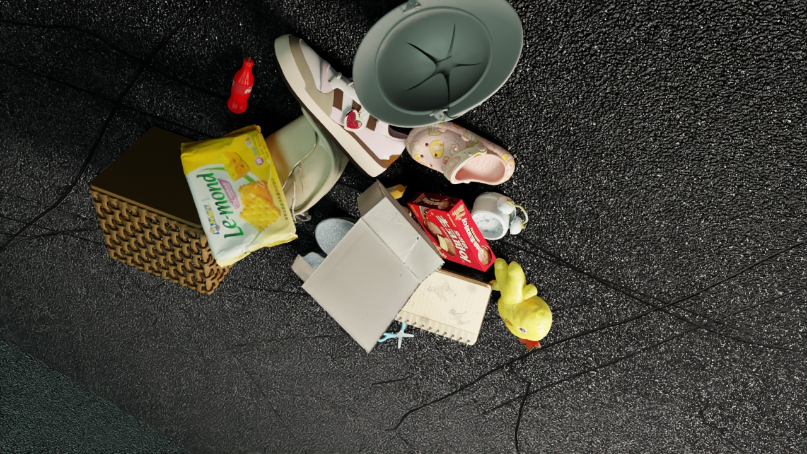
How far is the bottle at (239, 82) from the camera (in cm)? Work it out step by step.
Opposite edges: (249, 57), (235, 113)
Real span across the line of sight ≈ 10.8 cm
Apparent span = √((249 − 235)² + (113 − 57)²) = 58 px
Focal length ≈ 580 px
Distance = focal length × real span ÷ apparent span = 580 × 10.8 ÷ 58 = 108.0 cm
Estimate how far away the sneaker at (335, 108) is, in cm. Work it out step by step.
Opposite edges: (274, 41), (395, 161)
Real span across the line of sight ≈ 29.5 cm
Apparent span = √((395 − 274)² + (161 − 41)²) = 170 px
Distance = focal length × real span ÷ apparent span = 580 × 29.5 ÷ 170 = 100.6 cm
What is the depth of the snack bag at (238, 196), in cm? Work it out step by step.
Opposite edges: (190, 141), (231, 265)
Real span across the line of sight ≈ 24.6 cm
Apparent span = √((231 − 190)² + (265 − 141)²) = 131 px
Distance = focal length × real span ÷ apparent span = 580 × 24.6 ÷ 131 = 108.9 cm
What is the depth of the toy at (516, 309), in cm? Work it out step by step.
Opposite edges: (494, 262), (544, 337)
Real span across the line of sight ≈ 18.8 cm
Apparent span = √((544 − 494)² + (337 − 262)²) = 90 px
Distance = focal length × real span ÷ apparent span = 580 × 18.8 ÷ 90 = 121.2 cm
